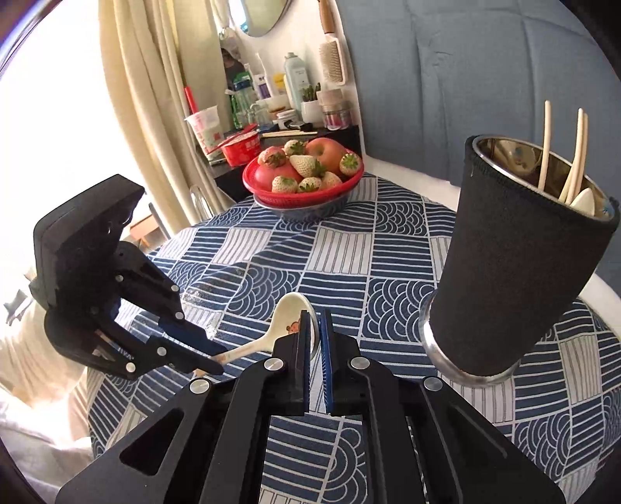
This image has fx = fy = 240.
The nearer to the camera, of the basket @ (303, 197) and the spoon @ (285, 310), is the spoon.
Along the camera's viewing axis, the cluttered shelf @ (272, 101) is 62 cm out.
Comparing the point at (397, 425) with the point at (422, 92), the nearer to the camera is the point at (397, 425).
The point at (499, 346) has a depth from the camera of 11 cm.
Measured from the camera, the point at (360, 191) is 38 cm away.
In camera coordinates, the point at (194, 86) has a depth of 68 cm.
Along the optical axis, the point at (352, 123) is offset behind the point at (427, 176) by 8 cm.
